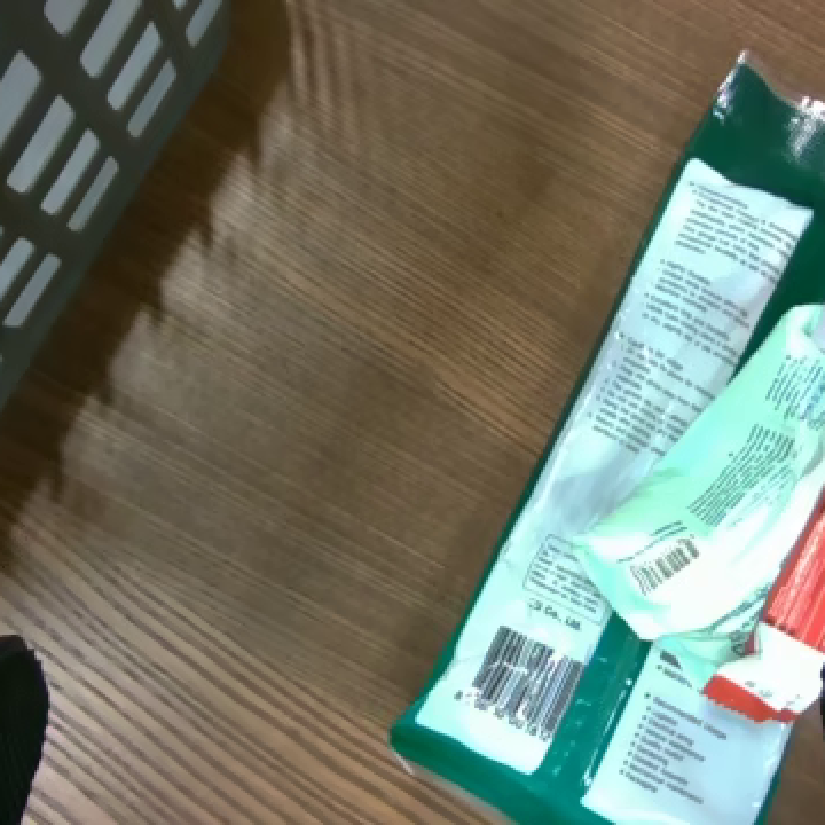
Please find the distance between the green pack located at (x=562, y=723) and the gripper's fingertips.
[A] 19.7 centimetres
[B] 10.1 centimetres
[A]
